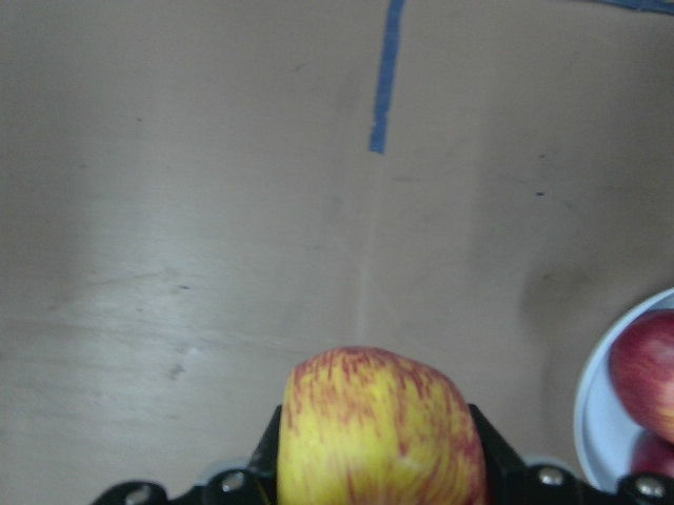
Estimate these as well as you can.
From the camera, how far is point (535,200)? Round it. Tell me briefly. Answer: The range from the camera to point (535,200) is 31cm.
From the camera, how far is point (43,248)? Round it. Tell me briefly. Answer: The range from the camera to point (43,248) is 32cm.
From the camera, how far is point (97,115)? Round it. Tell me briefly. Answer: The range from the camera to point (97,115) is 31cm.
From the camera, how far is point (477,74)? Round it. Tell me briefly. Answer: The range from the camera to point (477,74) is 30cm.
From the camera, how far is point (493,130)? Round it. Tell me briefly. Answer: The range from the camera to point (493,130) is 31cm.
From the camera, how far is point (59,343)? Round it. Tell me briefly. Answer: The range from the camera to point (59,343) is 33cm.
